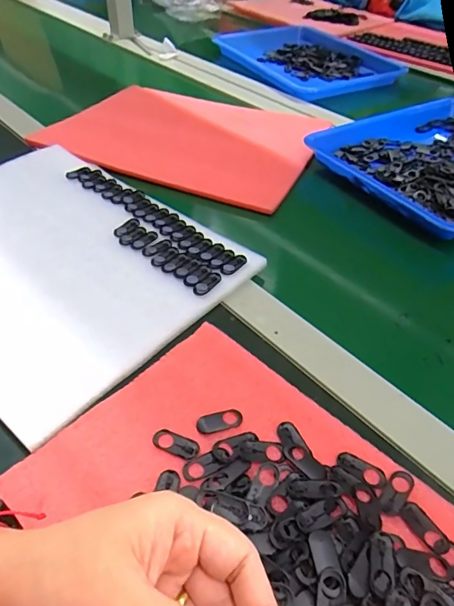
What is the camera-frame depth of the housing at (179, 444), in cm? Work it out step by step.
Opposite edges: (153, 435), (198, 453)
True size across the view ~ 3.2 cm
Size in the image = sqrt((198 - 153)**2 + (453 - 435)**2) = 48 px
Focal length ~ 450 px
Distance from the camera = focal length * true size / size in the image = 450 * 3.2 / 48 = 30.0 cm
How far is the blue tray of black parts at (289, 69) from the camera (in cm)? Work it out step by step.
Opposite edges: (213, 39), (405, 71)
True size across the view ~ 40.4 cm
Size in the image = sqrt((405 - 213)**2 + (71 - 39)**2) = 195 px
Distance from the camera = focal length * true size / size in the image = 450 * 40.4 / 195 = 93.2 cm
